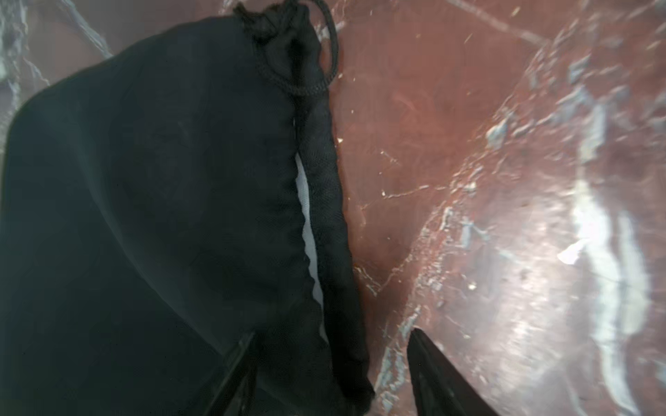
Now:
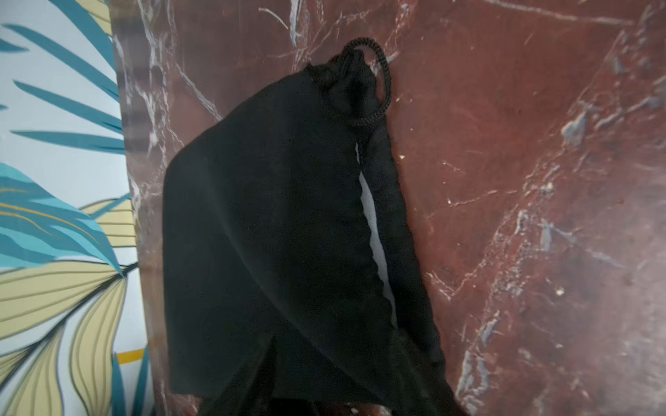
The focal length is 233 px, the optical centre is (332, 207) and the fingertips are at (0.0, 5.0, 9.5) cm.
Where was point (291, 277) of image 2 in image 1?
[196, 271]
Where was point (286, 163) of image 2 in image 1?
[201, 126]
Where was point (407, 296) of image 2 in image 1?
[337, 293]
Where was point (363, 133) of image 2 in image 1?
[302, 105]
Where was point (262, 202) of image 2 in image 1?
[161, 172]
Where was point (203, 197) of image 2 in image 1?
[74, 159]
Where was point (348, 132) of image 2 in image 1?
[285, 101]
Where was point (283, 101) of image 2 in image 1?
[204, 48]
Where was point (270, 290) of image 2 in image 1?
[162, 286]
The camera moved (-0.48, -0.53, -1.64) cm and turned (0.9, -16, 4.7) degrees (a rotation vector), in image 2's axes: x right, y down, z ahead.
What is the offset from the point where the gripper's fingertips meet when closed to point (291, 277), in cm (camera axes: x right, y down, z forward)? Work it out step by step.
Match in image 1: (196, 271)
Lens distortion: small
Corrected for the turn = (196, 271) rotated by (-0.9, 16, -4.7) degrees = (277, 275)
Parallax in x = 277 − 291 = -14 px
Pixels from centre = 277 − 332 = -55 px
Depth = (focal length × move right − pixels from centre × move ahead) ÷ parallax = (233 × (-0.48) − (-55) × (-1.64)) ÷ (-14) = (-111.84 − 90.2) ÷ (-14) = -202.04 ÷ (-14) = 14.4 cm
Right of the camera ≈ -2.5 cm
Down from the camera ≈ 4.1 cm
Offset = (right, down, depth) − fingertips = (-2.5, 4.1, 14.4) − (0.0, 5.0, 9.5) = (-2.5, -0.9, 4.9) cm
Would the fingertips close on that exact spot? no
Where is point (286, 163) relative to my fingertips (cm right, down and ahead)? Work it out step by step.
Match in image 1: (201, 126)
Lens distortion: small, but non-square pixels can throw off triangulation
Depth by eye ≈ 13.8 cm
Right of the camera ≈ -2.7 cm
Down from the camera ≈ -2.4 cm
Offset = (right, down, depth) − fingertips = (-2.7, -2.4, 13.8) − (0.0, 5.0, 9.5) = (-2.7, -7.4, 4.3) cm
Would the fingertips close on that exact spot? no
